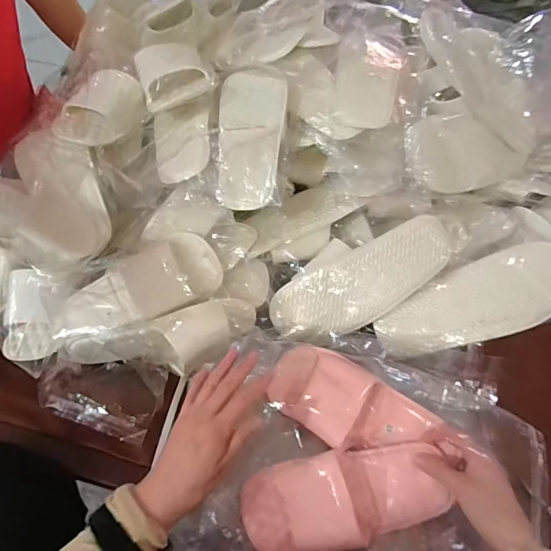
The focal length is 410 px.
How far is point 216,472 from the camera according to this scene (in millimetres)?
384

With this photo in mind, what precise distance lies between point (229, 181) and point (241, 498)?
1.264 feet

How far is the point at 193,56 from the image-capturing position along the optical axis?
23.61 inches

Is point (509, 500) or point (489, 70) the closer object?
point (509, 500)

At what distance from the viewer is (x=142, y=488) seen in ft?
1.259

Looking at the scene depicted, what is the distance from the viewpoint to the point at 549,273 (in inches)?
22.95

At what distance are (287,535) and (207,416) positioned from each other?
17.3 centimetres

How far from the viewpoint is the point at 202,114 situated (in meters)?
0.584

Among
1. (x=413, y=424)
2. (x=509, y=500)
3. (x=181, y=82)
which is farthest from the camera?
(x=181, y=82)

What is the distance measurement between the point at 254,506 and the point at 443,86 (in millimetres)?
606

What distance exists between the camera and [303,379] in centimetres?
52.6

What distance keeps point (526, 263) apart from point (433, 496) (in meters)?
0.340

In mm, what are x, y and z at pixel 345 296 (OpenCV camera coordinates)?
(96, 29, 567)

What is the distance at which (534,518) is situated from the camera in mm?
381

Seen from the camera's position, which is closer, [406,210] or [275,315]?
[275,315]

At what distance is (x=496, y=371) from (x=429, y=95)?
15.27 inches

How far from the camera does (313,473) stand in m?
0.444

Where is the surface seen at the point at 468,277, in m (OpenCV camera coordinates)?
(0.272, 0.003, 0.590)

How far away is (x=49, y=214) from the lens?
0.549 metres

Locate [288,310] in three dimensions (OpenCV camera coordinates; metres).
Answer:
(0.016, 0.047, 0.554)

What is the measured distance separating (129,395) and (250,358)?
17.2 centimetres

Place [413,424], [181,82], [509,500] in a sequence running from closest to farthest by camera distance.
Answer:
[509,500]
[413,424]
[181,82]

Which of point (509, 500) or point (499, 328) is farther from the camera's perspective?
point (499, 328)
